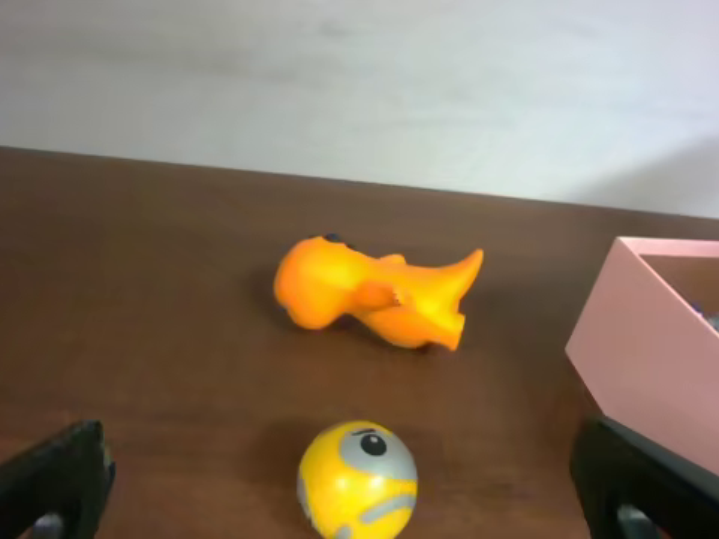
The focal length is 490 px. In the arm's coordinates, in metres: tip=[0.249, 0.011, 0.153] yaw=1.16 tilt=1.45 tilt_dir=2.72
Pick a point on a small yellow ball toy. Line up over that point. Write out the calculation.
Small yellow ball toy: at (355, 470)
Spot straight below the gripper: below the image
Gap right in the image: about 0.016 m
Gap up in the image: about 0.069 m
Image right, in the arm's axes = (cos(yaw), sin(yaw)) = (cos(1.16), sin(1.16)) = (0.399, 0.917)
Image up, in the arm's axes = (-sin(yaw), cos(yaw)) = (-0.917, 0.399)
Move = gap right * image right + gap up * image up = 0.016 * (0.399, 0.917) + 0.069 * (-0.917, 0.399) = (-0.057, 0.042) m
New position = tip + move = (0.249, 0.011) + (-0.057, 0.042) = (0.192, 0.053) m
Distance to move = sqrt((-0.057)^2 + 0.042^2) = 0.071 m
Already lined up (within 0.02 m)? 0.071 >= 0.02, so no
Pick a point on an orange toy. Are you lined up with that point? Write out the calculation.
Orange toy: at (399, 297)
Spot straight below the gripper: below the image
Gap right in the image: about 0.046 m
Gap up in the image: about 0.202 m
Image right, in the arm's axes = (cos(yaw), sin(yaw)) = (cos(1.16), sin(1.16)) = (0.399, 0.917)
Image up, in the arm's axes = (-sin(yaw), cos(yaw)) = (-0.917, 0.399)
Move = gap right * image right + gap up * image up = 0.046 * (0.399, 0.917) + 0.202 * (-0.917, 0.399) = (-0.167, 0.123) m
New position = tip + move = (0.249, 0.011) + (-0.167, 0.123) = (0.082, 0.134) m
Distance to move = sqrt((-0.167)^2 + 0.123^2) = 0.207 m
Lined up (within 0.02 m)? 0.207 >= 0.02, so no
